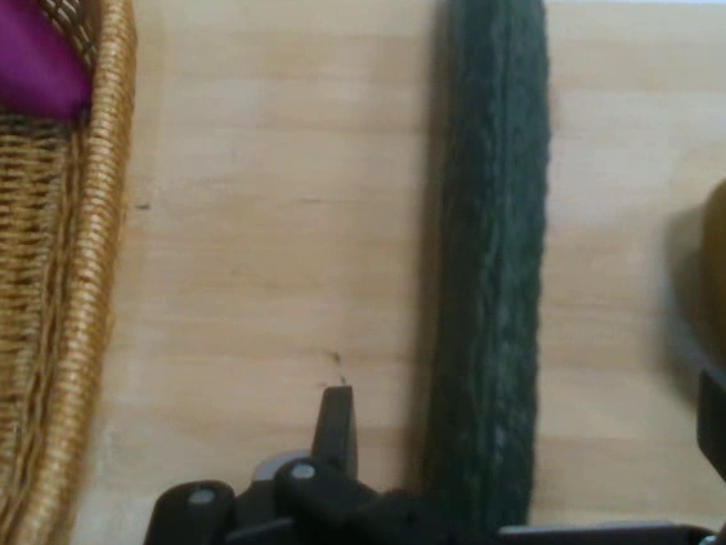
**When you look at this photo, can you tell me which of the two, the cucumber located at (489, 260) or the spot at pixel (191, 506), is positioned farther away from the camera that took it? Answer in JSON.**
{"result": "cucumber located at (489, 260)"}

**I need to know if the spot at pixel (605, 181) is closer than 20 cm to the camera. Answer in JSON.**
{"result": false}

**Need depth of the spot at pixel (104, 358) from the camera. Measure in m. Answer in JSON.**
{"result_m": 0.284}

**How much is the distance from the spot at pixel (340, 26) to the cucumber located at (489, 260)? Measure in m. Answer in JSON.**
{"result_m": 0.135}

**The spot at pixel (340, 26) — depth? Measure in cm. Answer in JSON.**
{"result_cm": 33.6}

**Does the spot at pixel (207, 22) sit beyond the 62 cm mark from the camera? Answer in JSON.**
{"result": false}

